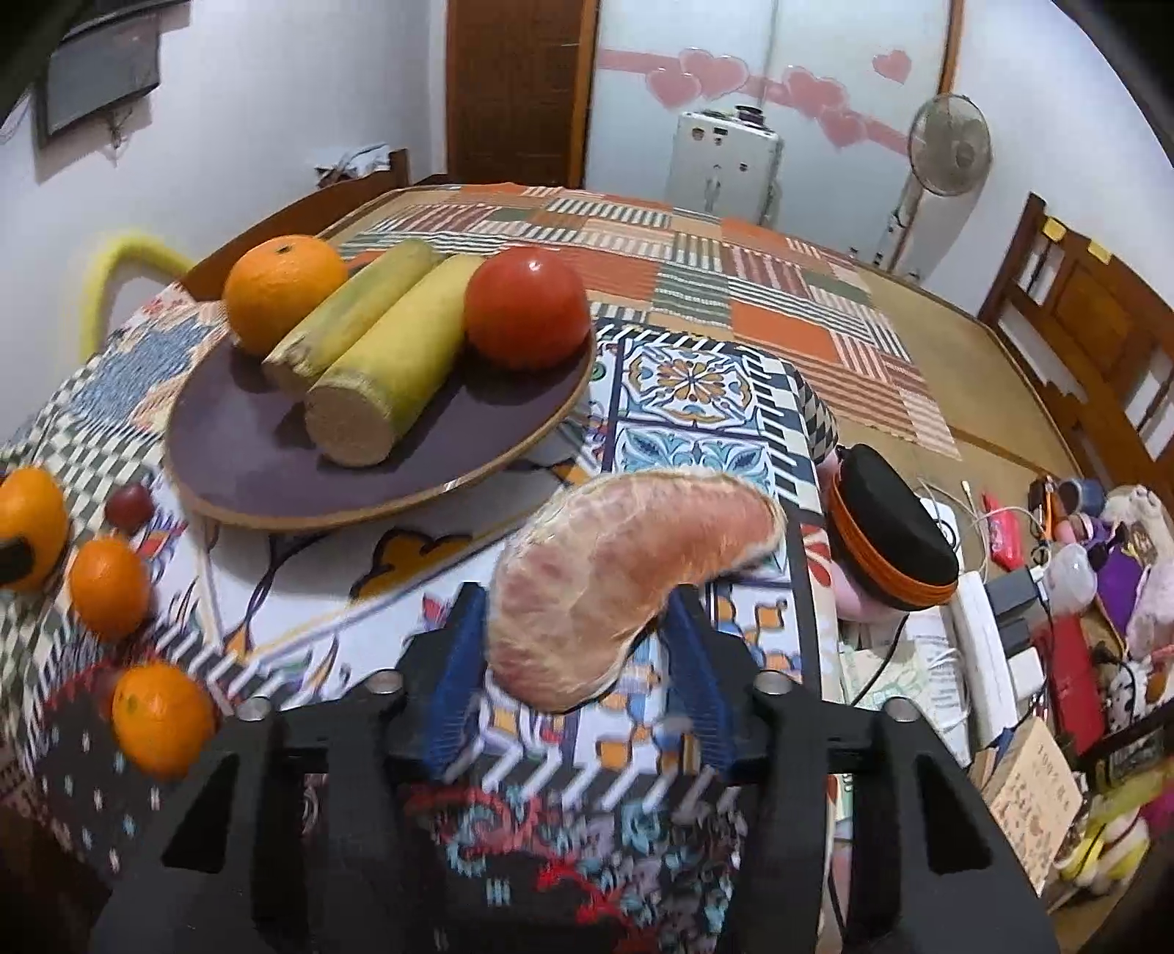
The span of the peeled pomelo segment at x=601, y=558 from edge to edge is 4 centimetres.
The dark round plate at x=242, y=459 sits 14 centimetres from the camera.
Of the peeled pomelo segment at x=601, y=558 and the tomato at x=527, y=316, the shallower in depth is the peeled pomelo segment.
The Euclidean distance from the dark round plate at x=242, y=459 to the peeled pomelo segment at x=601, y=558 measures 14 centimetres.
